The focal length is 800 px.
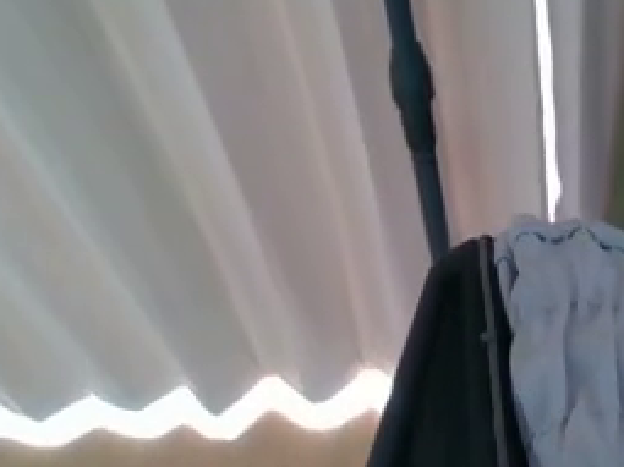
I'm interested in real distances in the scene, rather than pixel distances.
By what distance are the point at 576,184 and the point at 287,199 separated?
1.212 feet

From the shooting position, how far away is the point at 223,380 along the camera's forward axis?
135.2 centimetres

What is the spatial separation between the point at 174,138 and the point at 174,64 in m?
0.106

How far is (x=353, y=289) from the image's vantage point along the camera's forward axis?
3.879 feet

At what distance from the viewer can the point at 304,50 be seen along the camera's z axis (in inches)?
35.52

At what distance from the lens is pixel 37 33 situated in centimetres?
92.0

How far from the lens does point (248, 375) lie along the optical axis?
4.460 ft

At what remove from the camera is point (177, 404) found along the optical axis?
4.631 feet

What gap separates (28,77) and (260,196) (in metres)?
0.291

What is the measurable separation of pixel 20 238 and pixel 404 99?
697mm

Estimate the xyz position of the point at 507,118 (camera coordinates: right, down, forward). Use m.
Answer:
(0.227, -0.134, 0.907)

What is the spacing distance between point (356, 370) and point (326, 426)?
0.375 ft

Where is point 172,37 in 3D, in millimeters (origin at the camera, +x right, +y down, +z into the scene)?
(-143, -207, 901)

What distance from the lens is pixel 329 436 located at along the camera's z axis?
133.8 centimetres

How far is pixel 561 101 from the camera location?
2.866 ft

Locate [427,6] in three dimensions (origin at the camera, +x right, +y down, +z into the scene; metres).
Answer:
(0.123, -0.239, 0.845)

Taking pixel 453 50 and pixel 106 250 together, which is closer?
pixel 453 50

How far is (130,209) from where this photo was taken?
1094mm

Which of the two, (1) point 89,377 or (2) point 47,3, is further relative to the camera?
(1) point 89,377

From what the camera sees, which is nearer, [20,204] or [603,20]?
[603,20]

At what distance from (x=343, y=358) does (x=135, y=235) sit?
38.8cm
